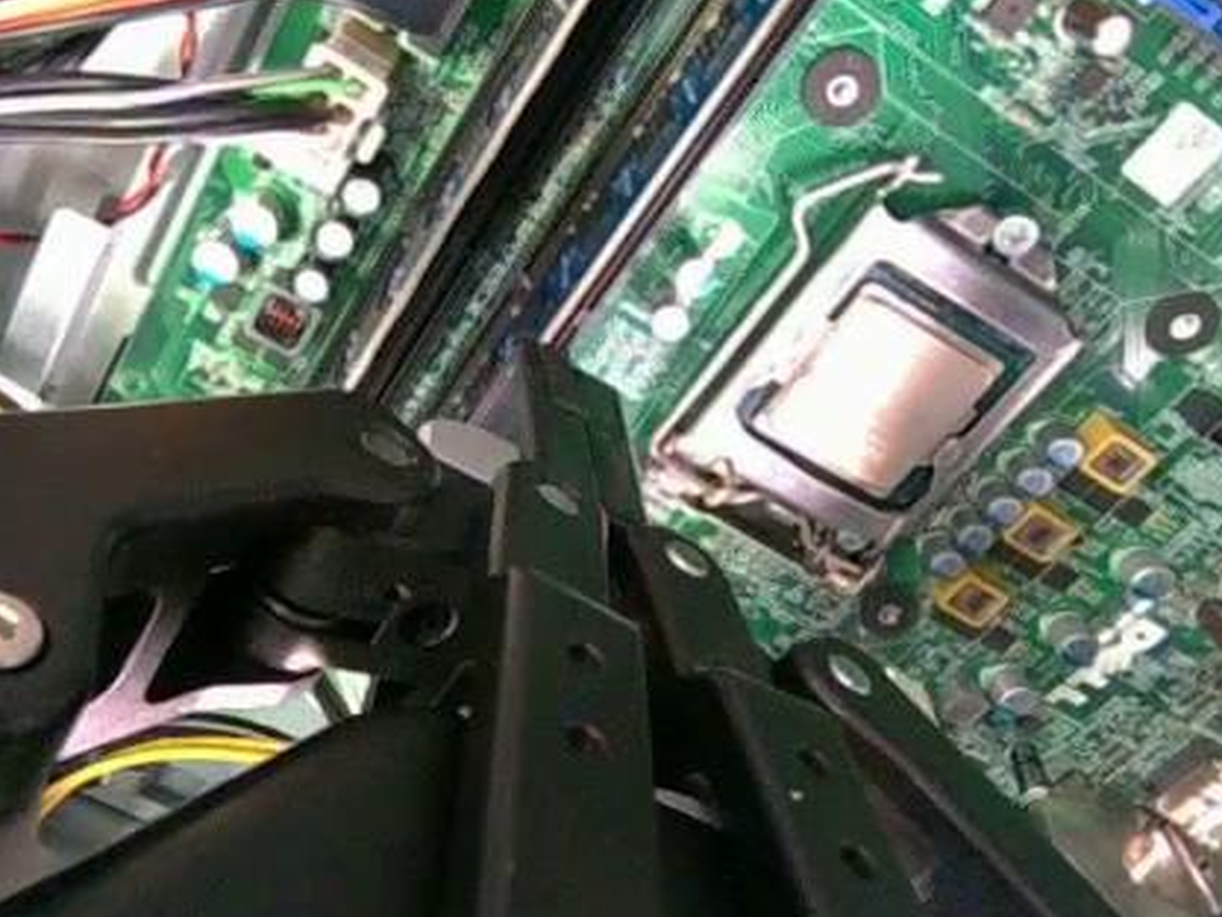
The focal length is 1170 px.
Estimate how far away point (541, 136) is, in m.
0.187
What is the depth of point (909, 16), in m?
0.174
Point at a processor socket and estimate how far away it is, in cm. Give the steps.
Position in the image: (865, 383)
Edge pixels: (734, 524), (991, 249)
Size in pixels = sqrt((991 - 734)^2 + (524 - 249)^2) = 376 px
Real size ≈ 6.6 cm
Distance from the camera = focal length * real size / size in pixels = 1170 * 6.6 / 376 = 20.5 cm
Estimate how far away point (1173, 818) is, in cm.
25.3
